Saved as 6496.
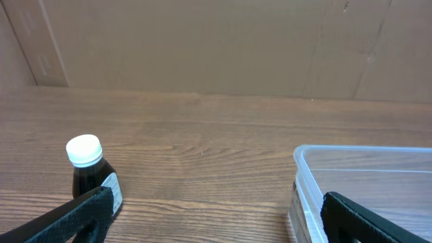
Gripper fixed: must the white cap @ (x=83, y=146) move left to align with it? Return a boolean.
false

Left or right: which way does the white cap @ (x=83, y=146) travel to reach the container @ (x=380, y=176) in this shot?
right

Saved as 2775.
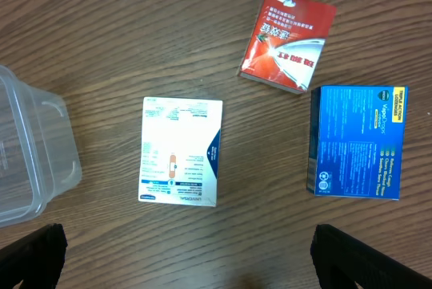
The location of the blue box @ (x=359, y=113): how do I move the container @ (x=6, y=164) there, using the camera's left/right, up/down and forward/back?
right 39 cm, up 6 cm and back 6 cm

